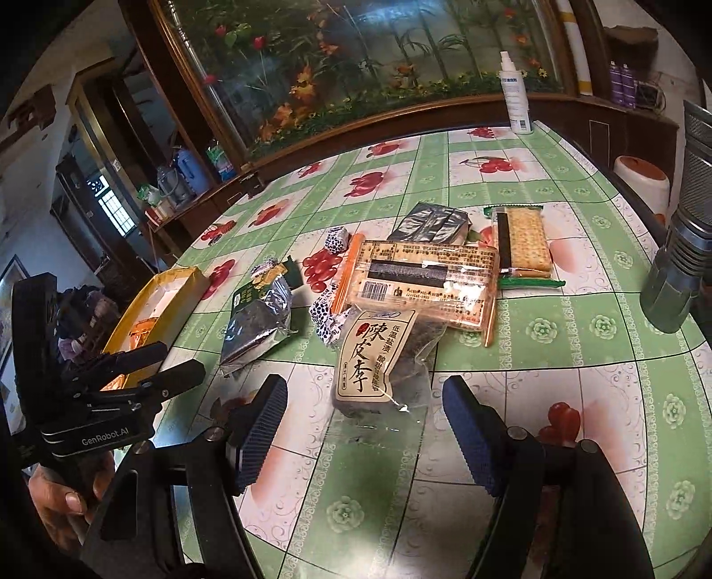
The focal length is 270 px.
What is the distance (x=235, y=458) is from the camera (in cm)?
6.6

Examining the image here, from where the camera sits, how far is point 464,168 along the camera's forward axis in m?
0.340

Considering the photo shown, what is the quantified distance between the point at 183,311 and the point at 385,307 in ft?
0.994

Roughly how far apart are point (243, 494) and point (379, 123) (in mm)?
1323

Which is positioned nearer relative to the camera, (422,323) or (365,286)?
(422,323)

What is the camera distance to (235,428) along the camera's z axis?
78 mm

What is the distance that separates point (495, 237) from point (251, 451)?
0.215m

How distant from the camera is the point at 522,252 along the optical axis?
0.177 metres

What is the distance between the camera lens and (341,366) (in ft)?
0.507

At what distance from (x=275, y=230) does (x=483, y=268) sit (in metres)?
0.350

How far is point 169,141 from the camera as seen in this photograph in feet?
4.928

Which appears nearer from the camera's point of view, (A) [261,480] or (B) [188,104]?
(A) [261,480]

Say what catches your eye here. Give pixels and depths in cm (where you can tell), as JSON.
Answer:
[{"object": "silver foil pack", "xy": [256, 321], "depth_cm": 22.3}, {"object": "beige label", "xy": [378, 356], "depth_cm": 14.1}, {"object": "yellow box", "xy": [151, 307], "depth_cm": 41.7}, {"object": "orange cracker pack", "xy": [423, 281], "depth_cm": 18.2}, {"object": "metal flashlight", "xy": [681, 267]}, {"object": "green-edged cracker pack", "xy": [525, 241], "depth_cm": 18.3}]

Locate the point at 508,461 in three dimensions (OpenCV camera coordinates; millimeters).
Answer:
(42, 45, 62)

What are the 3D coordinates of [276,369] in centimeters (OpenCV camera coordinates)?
(-7.1, 5.1, 21.3)

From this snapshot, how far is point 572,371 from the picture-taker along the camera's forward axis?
12.6cm

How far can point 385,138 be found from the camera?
3.590ft

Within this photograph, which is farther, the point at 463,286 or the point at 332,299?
the point at 332,299
